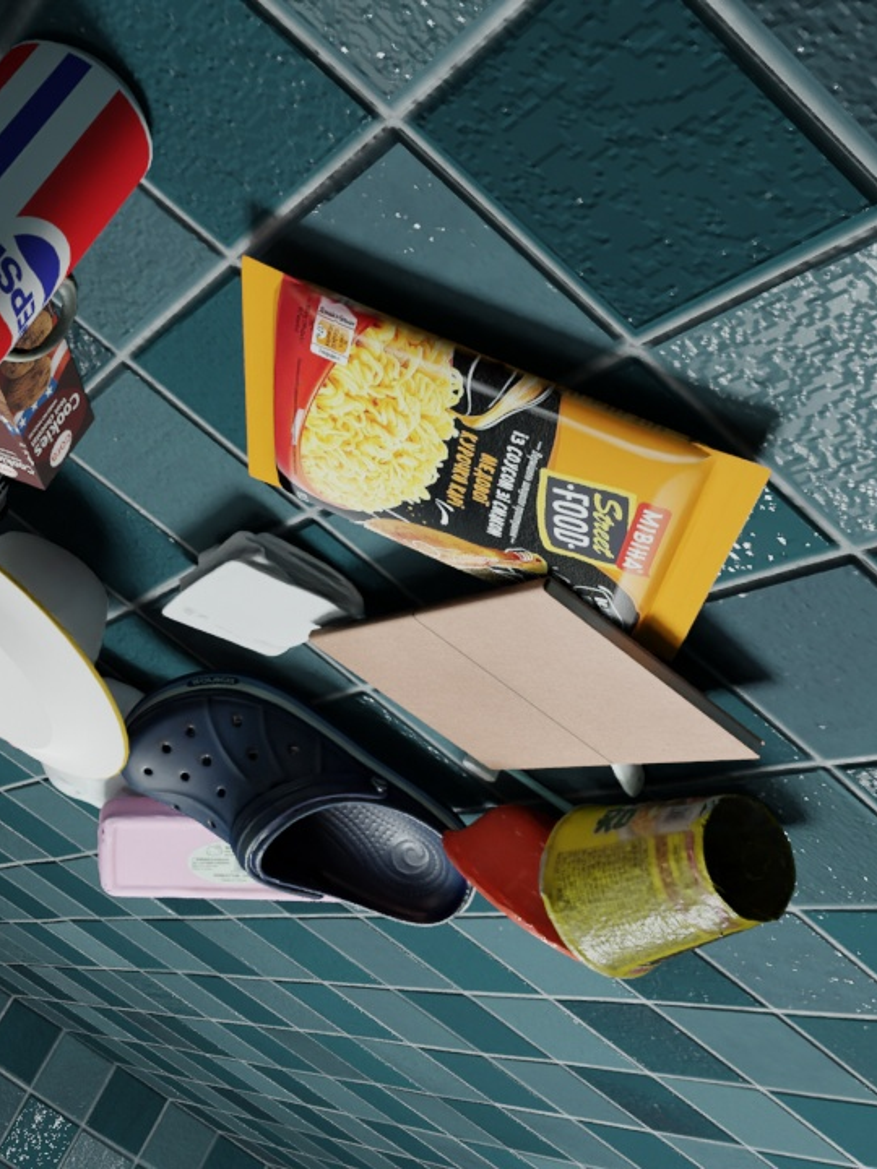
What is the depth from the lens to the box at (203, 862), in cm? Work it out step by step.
Opposite edges: (104, 891), (324, 897)
True size across the view ≈ 16.3 cm
Size in the image = sqrt((324 - 104)^2 + (897 - 891)^2) = 220 px
Focal length ≈ 1490 px
Distance = focal length * true size / size in the image = 1490 * 16.3 / 220 = 110.4 cm
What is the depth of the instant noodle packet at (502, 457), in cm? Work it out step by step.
Opposite edges: (243, 364), (725, 560)
True size across the view ≈ 22.3 cm
Size in the image = sqrt((725 - 243)^2 + (560 - 364)^2) = 520 px
Distance = focal length * true size / size in the image = 1490 * 22.3 / 520 = 63.9 cm
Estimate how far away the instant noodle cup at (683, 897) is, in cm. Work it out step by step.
Opposite edges: (538, 886), (795, 886)
True size across the view ≈ 13.9 cm
Size in the image = 795 - 538 = 257 px
Distance = focal length * true size / size in the image = 1490 * 13.9 / 257 = 80.6 cm
